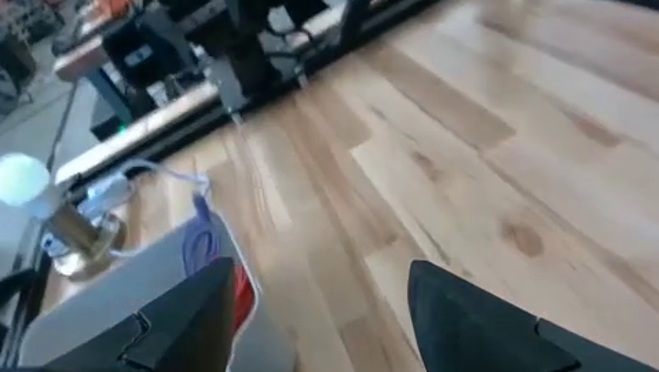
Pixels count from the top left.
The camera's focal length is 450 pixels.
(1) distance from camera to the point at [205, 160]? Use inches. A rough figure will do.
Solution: 24
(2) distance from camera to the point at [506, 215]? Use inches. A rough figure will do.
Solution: 14
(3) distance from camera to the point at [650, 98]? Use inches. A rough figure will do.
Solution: 15
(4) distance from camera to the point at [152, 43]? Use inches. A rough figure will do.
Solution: 16
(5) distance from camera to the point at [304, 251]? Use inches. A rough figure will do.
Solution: 16
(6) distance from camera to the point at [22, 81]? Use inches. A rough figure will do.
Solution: 185
